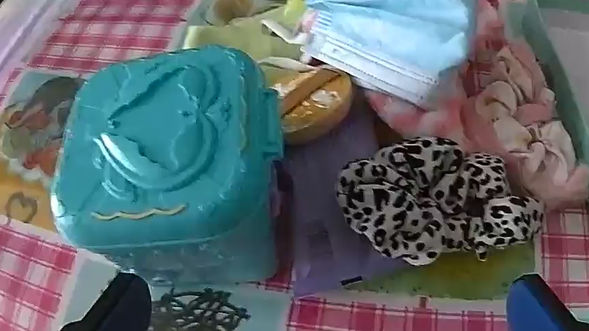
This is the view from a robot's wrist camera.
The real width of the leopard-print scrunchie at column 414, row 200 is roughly 0.050 metres.
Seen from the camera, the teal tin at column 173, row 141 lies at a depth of 0.129 metres.
